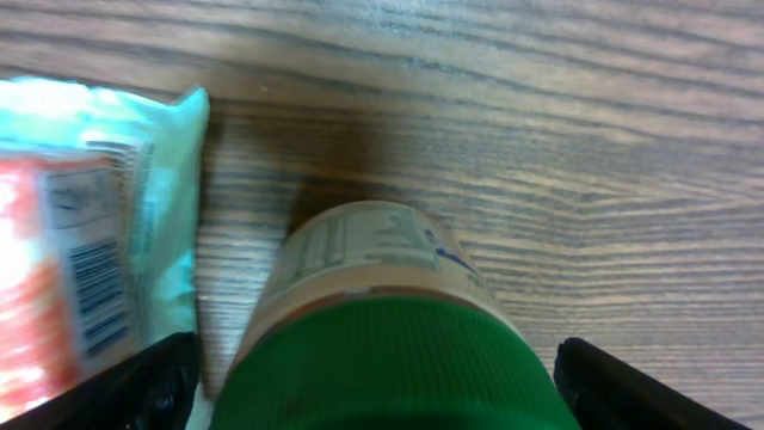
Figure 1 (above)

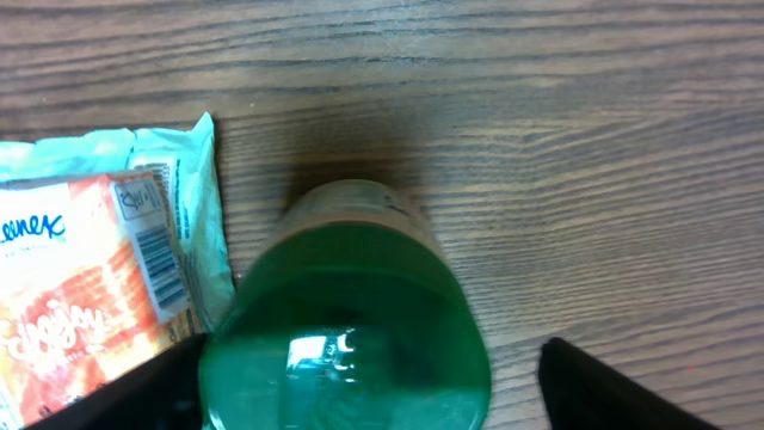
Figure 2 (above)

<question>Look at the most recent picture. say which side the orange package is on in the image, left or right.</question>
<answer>left</answer>
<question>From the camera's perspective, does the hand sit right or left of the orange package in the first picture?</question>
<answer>right</answer>
